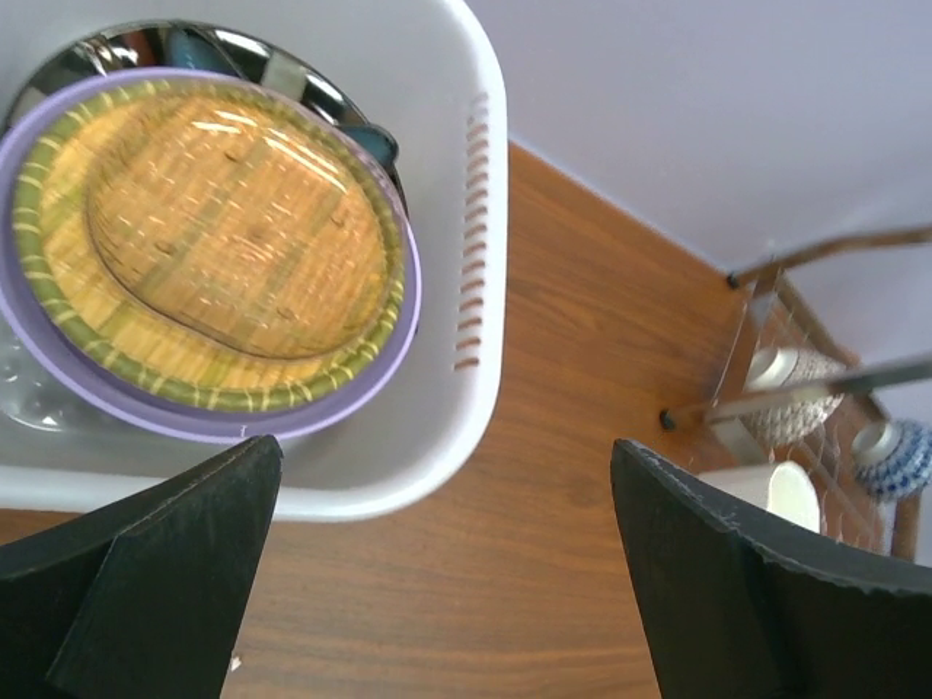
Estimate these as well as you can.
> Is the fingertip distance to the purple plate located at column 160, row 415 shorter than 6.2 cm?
no
